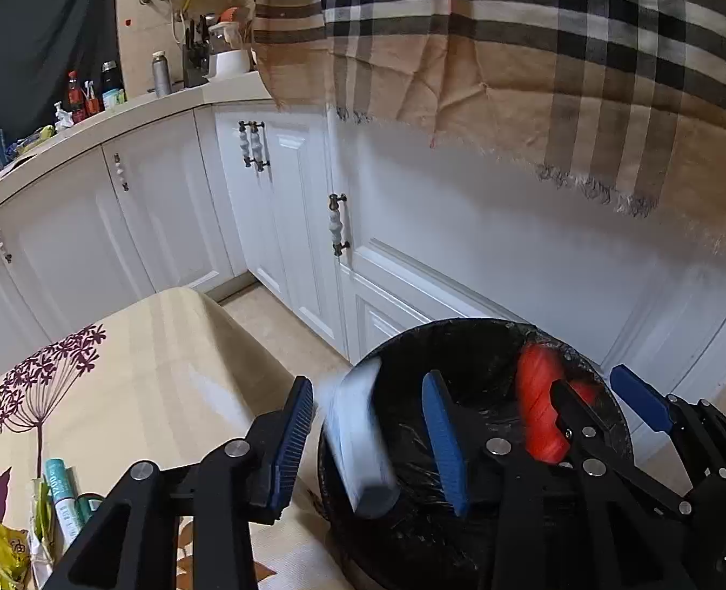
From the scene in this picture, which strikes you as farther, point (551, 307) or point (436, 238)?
point (436, 238)

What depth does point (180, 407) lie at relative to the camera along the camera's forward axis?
17.4 cm

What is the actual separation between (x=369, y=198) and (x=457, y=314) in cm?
21.7

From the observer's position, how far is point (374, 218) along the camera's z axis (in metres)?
0.51

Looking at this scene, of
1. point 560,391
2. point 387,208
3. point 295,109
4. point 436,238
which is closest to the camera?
point 560,391

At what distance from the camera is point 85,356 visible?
204 millimetres

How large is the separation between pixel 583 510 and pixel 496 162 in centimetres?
33.3

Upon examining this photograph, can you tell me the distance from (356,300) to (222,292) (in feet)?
2.37

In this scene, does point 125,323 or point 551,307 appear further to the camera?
point 551,307

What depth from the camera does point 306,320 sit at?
0.95m

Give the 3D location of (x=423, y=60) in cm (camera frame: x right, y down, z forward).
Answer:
(5.4, -21.2, 24.1)

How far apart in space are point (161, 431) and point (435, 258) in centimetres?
38.6

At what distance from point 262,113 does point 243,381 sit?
0.56 metres

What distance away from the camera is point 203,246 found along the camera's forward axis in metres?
1.02

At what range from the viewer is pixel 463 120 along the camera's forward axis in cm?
25.0

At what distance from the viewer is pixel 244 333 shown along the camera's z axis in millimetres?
330

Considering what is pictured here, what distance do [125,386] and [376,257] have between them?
1.413 ft

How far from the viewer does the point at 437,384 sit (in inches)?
4.14

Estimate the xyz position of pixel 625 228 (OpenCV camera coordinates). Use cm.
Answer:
(24.0, -6.3, 22.9)

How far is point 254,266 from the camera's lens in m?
1.10

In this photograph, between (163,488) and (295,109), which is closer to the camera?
(163,488)

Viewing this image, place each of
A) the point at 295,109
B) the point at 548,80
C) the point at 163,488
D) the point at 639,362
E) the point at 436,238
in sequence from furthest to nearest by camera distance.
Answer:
the point at 295,109
the point at 436,238
the point at 639,362
the point at 548,80
the point at 163,488

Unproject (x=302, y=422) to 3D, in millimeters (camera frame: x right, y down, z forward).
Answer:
(-20, 41, 100)
